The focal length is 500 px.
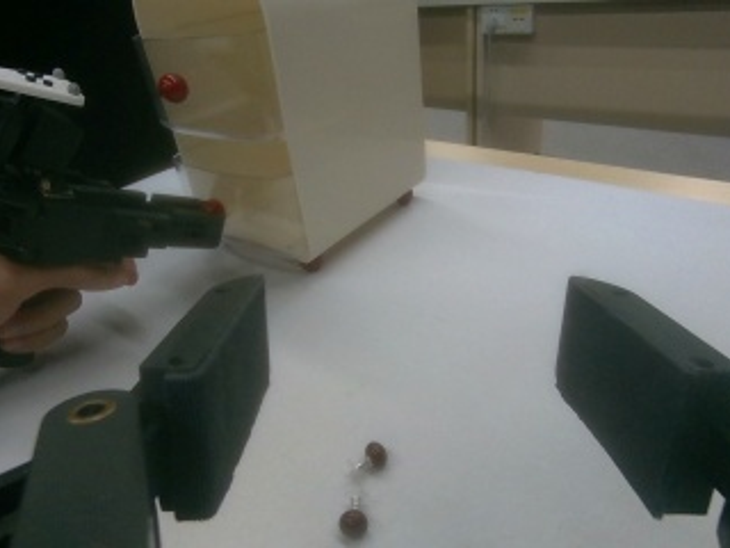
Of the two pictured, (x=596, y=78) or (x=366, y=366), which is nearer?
(x=366, y=366)

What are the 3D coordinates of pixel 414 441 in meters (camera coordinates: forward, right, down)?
(0.228, 0.023, 0.077)

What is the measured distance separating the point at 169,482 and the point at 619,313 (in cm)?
7.6

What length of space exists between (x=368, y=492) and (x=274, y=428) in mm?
60

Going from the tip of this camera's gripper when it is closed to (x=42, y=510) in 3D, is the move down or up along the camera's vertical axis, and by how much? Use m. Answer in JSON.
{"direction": "down", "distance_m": 0.017}

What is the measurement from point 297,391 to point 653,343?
0.694ft

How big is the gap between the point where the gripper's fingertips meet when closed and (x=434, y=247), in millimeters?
264

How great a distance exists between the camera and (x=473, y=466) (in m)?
0.214

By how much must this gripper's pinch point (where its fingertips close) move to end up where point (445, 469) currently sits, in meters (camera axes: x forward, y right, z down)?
(0.102, 0.026, 0.078)

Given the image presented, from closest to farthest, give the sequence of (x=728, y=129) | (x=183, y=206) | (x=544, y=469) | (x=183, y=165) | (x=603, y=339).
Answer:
(x=603, y=339) → (x=544, y=469) → (x=183, y=206) → (x=183, y=165) → (x=728, y=129)

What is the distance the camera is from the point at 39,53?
0.483m

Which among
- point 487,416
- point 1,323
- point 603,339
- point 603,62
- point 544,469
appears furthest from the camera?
point 603,62

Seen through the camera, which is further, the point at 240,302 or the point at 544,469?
the point at 544,469

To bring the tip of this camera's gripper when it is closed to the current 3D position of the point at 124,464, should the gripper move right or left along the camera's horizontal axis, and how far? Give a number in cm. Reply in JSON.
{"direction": "left", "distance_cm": 3.7}

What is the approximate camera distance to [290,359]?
0.285m

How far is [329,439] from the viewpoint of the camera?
0.769ft

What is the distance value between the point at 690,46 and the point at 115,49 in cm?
141.5

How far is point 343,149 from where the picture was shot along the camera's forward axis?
340 millimetres

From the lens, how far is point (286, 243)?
1.130 ft

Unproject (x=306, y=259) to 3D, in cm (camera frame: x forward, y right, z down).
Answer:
(34.5, -4.0, -1.0)

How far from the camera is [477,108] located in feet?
5.798

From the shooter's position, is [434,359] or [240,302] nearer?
[240,302]

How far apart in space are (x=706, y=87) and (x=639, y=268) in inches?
52.49

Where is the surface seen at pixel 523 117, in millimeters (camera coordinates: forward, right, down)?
(1681, 540, -533)

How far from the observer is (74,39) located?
0.500 meters

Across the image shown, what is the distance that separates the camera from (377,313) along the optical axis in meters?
0.312

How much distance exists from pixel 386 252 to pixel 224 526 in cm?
22.2
